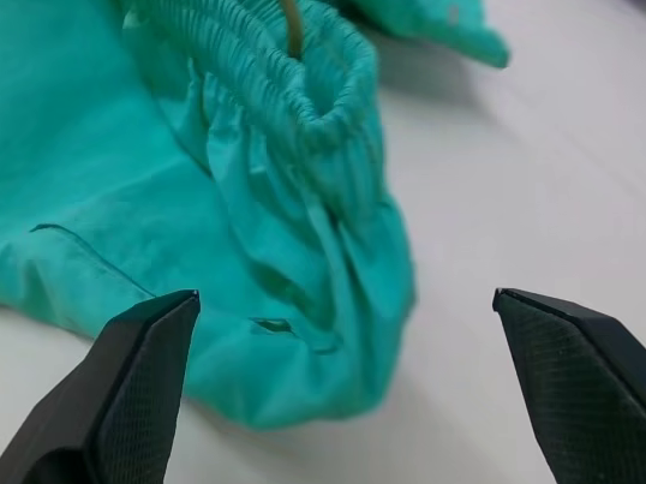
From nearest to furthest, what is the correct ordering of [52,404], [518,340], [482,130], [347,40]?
[52,404] < [518,340] < [347,40] < [482,130]

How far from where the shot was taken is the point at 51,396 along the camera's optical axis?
62 mm

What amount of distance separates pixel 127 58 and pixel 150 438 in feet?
0.584

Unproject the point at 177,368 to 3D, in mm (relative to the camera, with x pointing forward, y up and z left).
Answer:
(89, -24, 28)

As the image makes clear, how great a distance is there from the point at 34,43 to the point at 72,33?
0.017m

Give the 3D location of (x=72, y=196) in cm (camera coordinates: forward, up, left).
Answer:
(16.4, 1.6, 8.9)

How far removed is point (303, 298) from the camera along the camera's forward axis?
0.145m

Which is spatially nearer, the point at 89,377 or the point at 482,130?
the point at 89,377

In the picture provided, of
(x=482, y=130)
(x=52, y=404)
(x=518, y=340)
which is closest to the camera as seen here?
(x=52, y=404)

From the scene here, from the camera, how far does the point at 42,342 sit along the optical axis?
144mm

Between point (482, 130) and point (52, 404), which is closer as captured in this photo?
point (52, 404)

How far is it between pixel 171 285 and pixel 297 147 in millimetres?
61

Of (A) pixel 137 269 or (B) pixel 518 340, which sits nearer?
(B) pixel 518 340

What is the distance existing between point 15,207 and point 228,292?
0.275 ft

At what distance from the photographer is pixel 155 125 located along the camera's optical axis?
185mm

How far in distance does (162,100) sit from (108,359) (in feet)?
0.477

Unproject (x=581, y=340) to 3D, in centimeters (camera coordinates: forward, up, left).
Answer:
(7.5, -1.6, -4.1)

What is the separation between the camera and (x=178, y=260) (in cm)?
15.8

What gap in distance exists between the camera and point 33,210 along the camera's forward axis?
161mm

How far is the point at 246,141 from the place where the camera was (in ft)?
0.528

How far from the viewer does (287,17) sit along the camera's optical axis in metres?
0.151

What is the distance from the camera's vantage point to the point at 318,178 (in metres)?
0.131

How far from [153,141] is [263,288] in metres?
0.075
